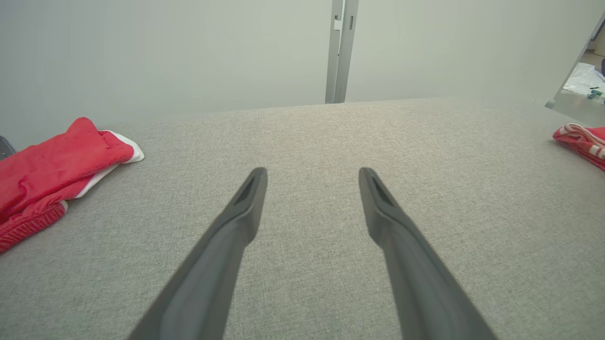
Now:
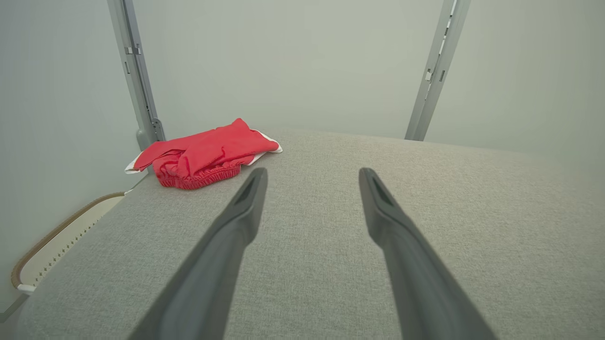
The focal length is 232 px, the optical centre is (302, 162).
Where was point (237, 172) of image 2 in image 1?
[57, 214]
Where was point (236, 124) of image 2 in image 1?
[74, 128]
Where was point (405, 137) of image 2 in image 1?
[325, 100]
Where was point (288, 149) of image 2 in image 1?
[155, 152]
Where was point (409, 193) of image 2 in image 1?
[322, 183]
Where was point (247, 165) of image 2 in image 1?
[77, 198]
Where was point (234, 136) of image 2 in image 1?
[62, 152]
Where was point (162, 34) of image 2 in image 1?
out of view
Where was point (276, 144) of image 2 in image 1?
[130, 150]
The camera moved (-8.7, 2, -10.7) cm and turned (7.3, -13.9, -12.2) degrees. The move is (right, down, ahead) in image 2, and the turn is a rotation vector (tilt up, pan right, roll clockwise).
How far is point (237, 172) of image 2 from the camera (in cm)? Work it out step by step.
Match in image 1: (57, 214)
Lens distortion: too large to triangulate
Depth ≈ 37.0 cm
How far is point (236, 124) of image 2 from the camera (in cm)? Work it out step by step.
Match in image 1: (74, 128)
Lens distortion: too large to triangulate
Depth ≈ 50.8 cm
